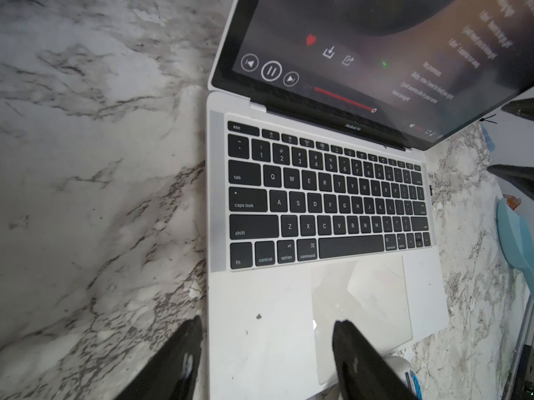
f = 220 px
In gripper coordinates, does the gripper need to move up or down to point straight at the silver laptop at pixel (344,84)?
Up

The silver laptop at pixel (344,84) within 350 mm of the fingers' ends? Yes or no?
Yes

